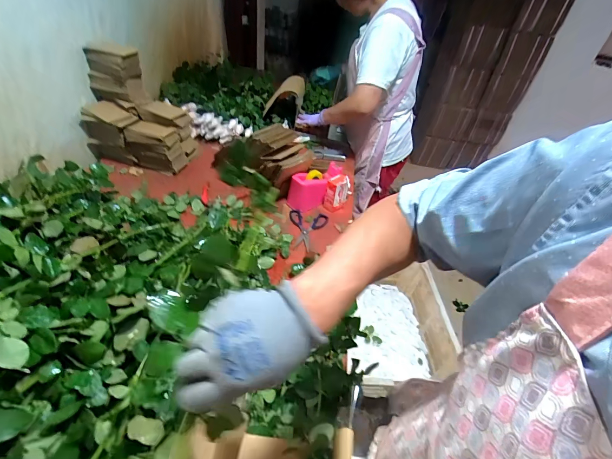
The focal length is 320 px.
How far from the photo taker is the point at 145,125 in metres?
1.083

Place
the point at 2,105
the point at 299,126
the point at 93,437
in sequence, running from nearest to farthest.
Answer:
the point at 93,437, the point at 2,105, the point at 299,126

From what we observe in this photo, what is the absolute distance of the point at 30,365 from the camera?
1.507ft

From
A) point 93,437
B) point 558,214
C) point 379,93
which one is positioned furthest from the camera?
point 379,93

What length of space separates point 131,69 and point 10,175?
1.540 feet

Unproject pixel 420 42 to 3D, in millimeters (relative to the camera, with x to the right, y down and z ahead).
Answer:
(409, -671, 1154)

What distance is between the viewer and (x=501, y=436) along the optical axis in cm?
21.1

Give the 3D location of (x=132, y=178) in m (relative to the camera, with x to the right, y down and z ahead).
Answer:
(-0.595, -0.175, 1.103)

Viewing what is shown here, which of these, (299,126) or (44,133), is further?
(299,126)

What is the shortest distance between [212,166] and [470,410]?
1143 millimetres

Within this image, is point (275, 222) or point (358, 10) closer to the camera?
point (275, 222)

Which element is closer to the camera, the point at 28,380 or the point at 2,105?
the point at 28,380

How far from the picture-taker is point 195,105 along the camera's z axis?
130.4 centimetres

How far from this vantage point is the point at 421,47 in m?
1.171

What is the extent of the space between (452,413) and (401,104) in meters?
1.243

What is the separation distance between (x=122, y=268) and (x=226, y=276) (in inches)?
16.75

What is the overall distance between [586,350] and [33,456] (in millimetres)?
571

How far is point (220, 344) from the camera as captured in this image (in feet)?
0.858

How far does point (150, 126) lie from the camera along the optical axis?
1084 mm

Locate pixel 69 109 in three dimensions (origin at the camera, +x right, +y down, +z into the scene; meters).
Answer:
(-0.738, -0.376, 1.005)

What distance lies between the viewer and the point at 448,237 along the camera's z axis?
335 millimetres

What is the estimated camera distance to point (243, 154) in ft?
3.344

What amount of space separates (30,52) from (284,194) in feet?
2.560
